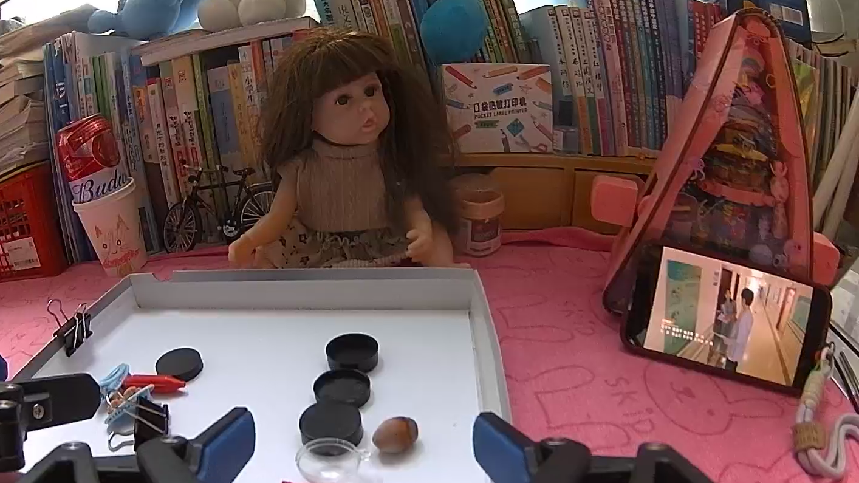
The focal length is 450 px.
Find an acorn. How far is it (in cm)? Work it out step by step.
Position in the image: (395, 434)
Edges: (373, 442), (418, 431)
Size in the image = √((418 − 373)² + (442 − 431)²) = 46 px
Physical size ≈ 2.3 cm
Distance from the camera = focal length × physical size / size in the image = 450 × 2.3 / 46 = 22.5 cm
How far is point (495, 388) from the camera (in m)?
0.229
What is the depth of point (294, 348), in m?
0.314
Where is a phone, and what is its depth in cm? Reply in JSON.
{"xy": [726, 325], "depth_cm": 24.1}
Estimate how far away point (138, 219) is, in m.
0.468
